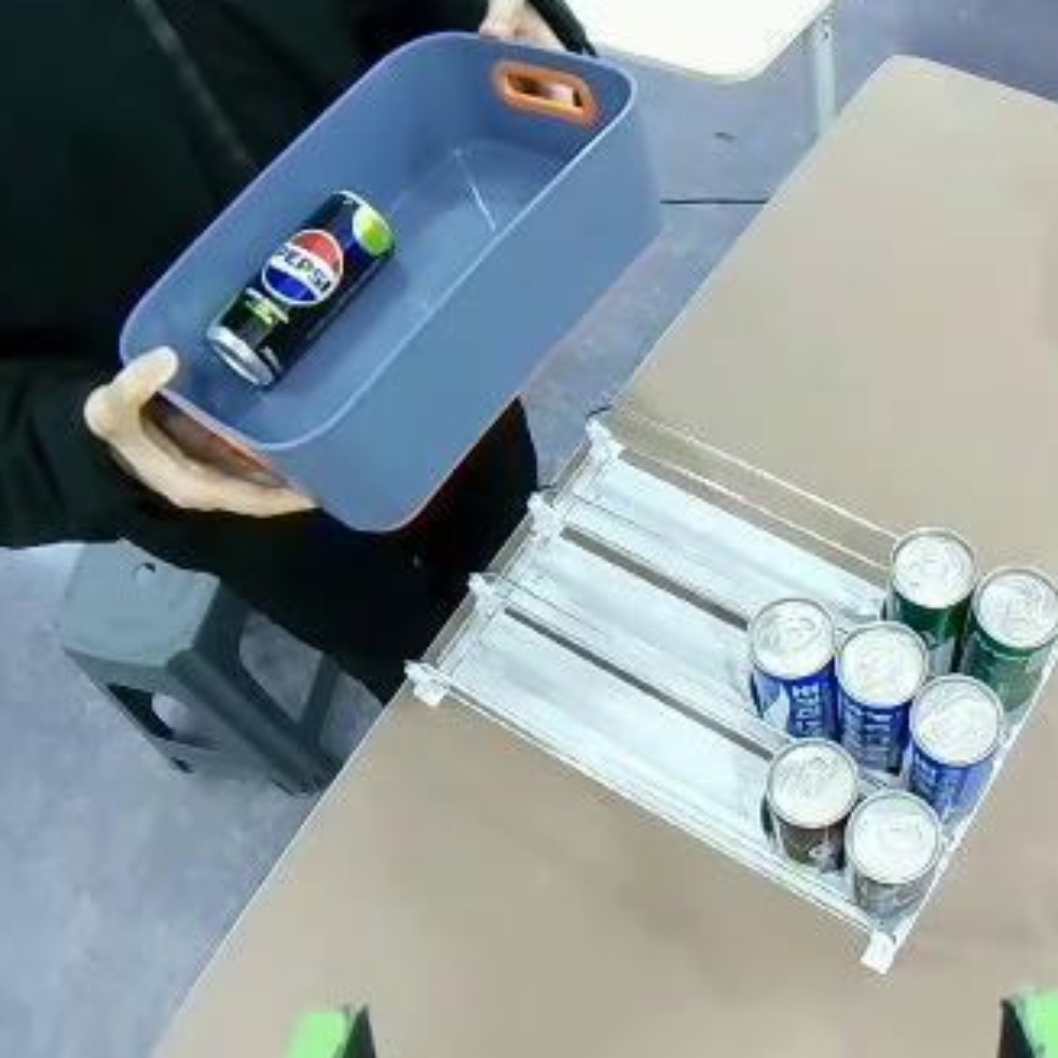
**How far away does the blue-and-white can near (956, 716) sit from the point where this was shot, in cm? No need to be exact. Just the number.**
62

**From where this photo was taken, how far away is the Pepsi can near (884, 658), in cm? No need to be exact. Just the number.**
63

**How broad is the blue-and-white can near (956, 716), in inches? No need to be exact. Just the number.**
2

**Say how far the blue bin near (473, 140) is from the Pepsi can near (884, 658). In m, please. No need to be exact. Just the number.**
0.42

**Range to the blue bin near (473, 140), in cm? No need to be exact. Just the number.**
69

